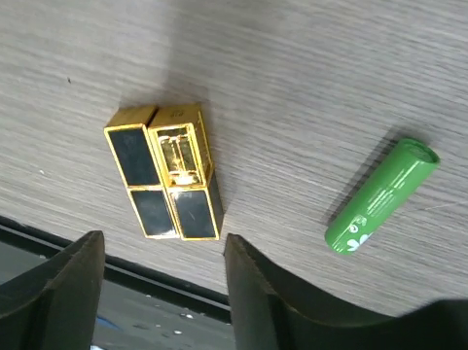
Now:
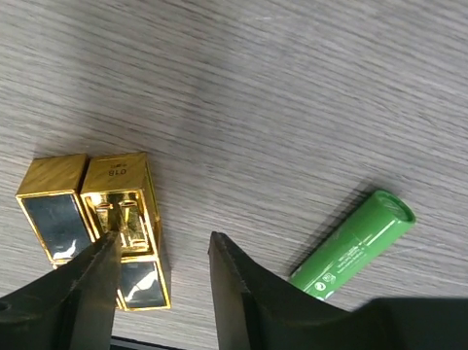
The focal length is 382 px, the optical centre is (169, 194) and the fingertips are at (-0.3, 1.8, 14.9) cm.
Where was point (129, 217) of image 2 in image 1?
[184, 150]
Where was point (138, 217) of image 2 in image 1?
[190, 149]
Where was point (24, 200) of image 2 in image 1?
[109, 132]
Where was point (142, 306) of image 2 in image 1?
[195, 236]
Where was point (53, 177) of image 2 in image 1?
[130, 119]
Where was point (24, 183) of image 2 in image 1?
[110, 123]
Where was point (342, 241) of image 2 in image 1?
[373, 188]
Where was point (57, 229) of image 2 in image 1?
[132, 158]
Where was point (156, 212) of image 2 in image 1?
[208, 156]
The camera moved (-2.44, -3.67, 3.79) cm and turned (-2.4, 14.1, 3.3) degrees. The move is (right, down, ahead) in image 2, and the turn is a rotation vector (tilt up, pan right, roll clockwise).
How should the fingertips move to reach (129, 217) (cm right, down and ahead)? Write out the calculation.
Match in image 1: (184, 150)
Lens distortion: small
Corrected for the turn = (184, 150) rotated by (2.4, -14.1, -3.3) degrees = (86, 134)
Disparity in y = 134 - 217 = -83 px
Pixels from centre = 134 - 194 = -60 px
Depth = (focal length * move down - pixels from centre * move ahead) / disparity = (382 * (-3.67) - (-60) * 3.79) / (-83) = (-1401.94 - (-227.4)) / (-83) = -1174.54 / (-83) = 14.2 cm
Right of the camera = (x - centre x) * depth / focal length = (129 - 169) * 14.2 / 382 = -1.5 cm
Down from the camera = (y - centre y) * depth / focal length = (217 - 194) * 14.2 / 382 = 0.9 cm
Offset = (right, down, depth) - fingertips = (-1.5, 0.9, 14.2) - (-0.3, 1.8, 14.9) = (-1.2, -0.9, -0.7) cm
Is that point where the fingertips would close? maybe
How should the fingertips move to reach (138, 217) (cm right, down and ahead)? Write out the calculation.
Match in image 1: (190, 149)
Lens distortion: small
Corrected for the turn = (190, 149) rotated by (2.4, -14.1, -3.3) degrees = (92, 133)
Disparity in y = 133 - 217 = -84 px
Pixels from centre = 133 - 194 = -61 px
Depth = (focal length * move down - pixels from centre * move ahead) / disparity = (382 * (-3.67) - (-61) * 3.79) / (-84) = (-1401.94 - (-231.19)) / (-84) = -1170.75 / (-84) = 13.9 cm
Right of the camera = (x - centre x) * depth / focal length = (138 - 169) * 13.9 / 382 = -1.1 cm
Down from the camera = (y - centre y) * depth / focal length = (217 - 194) * 13.9 / 382 = 0.8 cm
Offset = (right, down, depth) - fingertips = (-1.1, 0.8, 13.9) - (-0.3, 1.8, 14.9) = (-0.8, -1.0, -1.0) cm
Is that point where the fingertips would close? maybe
